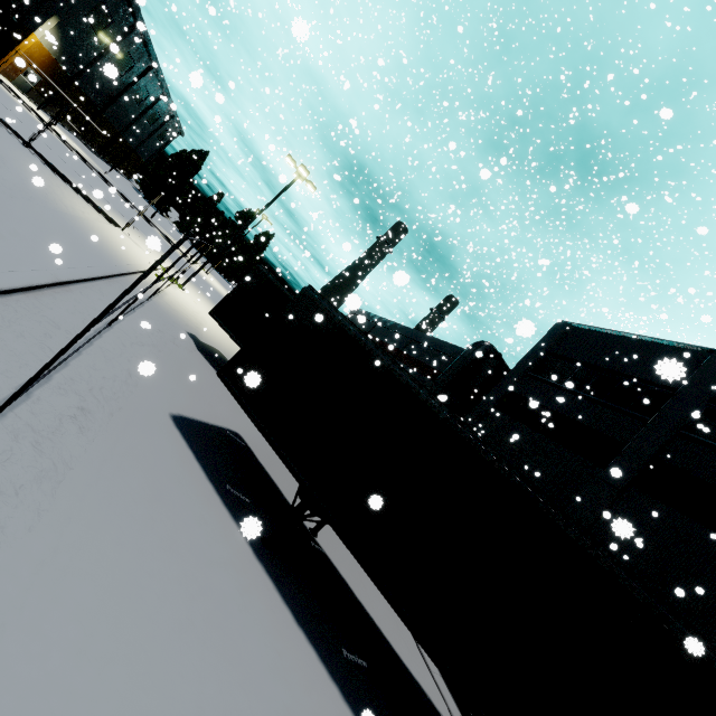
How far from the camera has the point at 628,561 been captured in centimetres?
1254

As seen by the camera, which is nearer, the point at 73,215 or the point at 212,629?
the point at 212,629

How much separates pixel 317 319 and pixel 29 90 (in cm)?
5654

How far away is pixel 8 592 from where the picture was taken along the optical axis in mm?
3021

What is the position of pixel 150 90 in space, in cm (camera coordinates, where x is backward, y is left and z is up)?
(-5738, 3326, 4294)

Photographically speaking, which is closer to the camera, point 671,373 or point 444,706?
point 671,373

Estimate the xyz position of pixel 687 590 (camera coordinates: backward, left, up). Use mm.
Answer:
(-11141, -10253, -7224)

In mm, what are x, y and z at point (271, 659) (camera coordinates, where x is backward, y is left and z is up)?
(-4691, 1136, -3951)

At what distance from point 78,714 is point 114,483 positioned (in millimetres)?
2688

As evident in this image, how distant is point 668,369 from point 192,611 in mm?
5489

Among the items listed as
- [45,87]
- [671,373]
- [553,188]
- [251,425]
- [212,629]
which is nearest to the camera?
[671,373]

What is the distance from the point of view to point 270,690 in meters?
4.30

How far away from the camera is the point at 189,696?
351 centimetres

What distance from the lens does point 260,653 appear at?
4.62m

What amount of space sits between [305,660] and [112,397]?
5.32 meters

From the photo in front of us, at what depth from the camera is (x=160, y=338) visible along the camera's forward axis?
36.3ft

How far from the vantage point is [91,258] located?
11219mm

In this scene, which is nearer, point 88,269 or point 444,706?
point 444,706

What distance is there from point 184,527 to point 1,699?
2.86 m

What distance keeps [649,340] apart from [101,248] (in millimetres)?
24504

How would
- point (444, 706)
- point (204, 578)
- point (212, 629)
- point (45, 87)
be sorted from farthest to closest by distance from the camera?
point (45, 87) → point (444, 706) → point (204, 578) → point (212, 629)

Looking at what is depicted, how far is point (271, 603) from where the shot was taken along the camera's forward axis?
5574 millimetres

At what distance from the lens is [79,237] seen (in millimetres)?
12078
